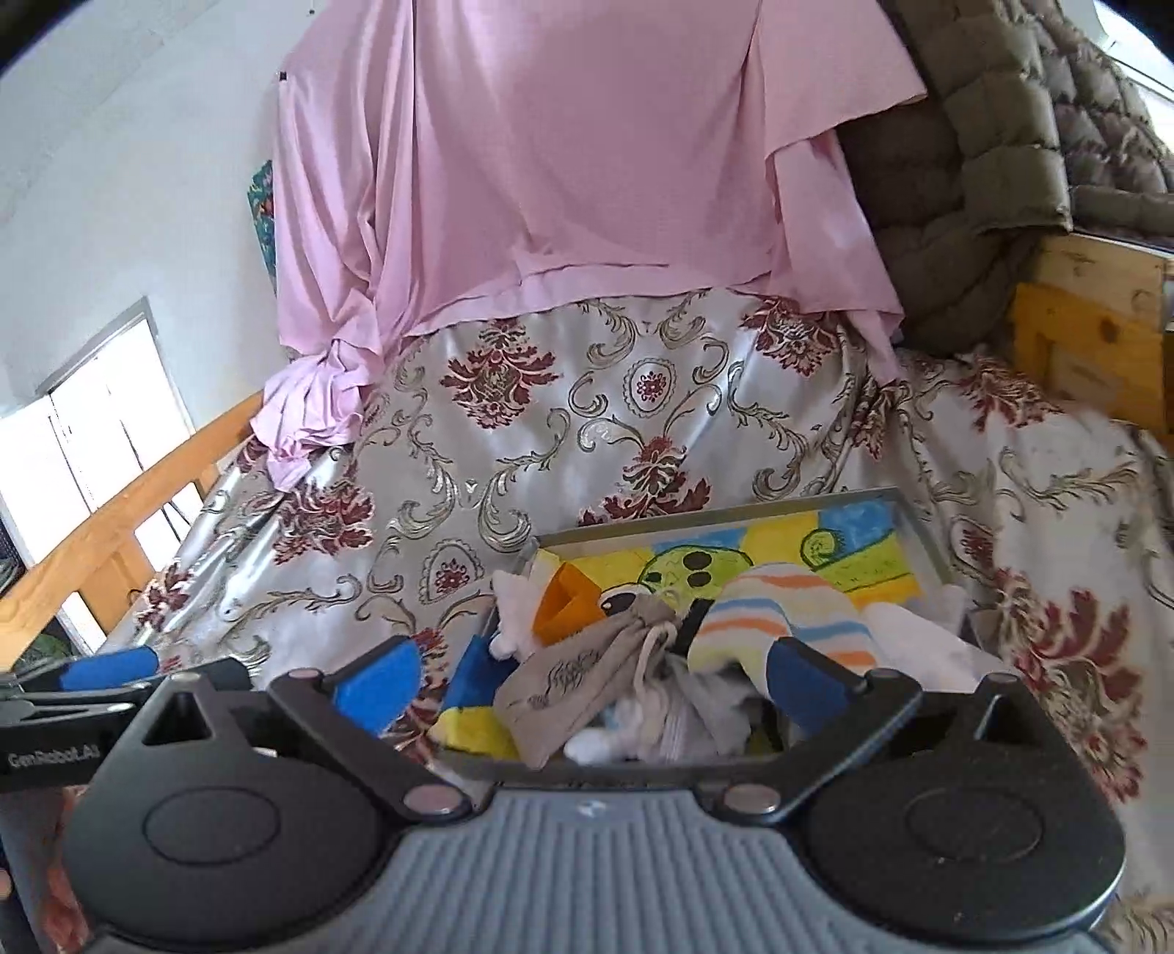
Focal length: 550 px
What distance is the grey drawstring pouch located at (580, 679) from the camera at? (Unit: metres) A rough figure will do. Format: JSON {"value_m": 0.33}
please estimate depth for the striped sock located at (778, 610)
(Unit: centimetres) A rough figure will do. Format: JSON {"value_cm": 29}
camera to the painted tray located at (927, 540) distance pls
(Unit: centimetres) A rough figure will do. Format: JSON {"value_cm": 38}
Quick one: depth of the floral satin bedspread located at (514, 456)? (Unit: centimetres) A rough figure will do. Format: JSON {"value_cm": 59}
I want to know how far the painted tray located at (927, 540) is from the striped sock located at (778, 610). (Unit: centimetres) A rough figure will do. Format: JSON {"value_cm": 19}
